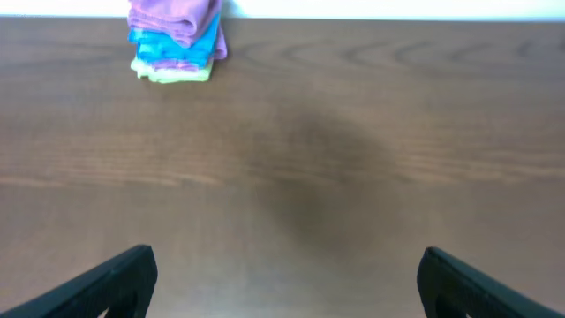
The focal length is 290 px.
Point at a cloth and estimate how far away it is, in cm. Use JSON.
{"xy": [163, 76], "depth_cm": 46.5}
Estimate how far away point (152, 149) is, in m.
0.422
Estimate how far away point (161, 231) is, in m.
0.369
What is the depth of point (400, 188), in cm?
40.5
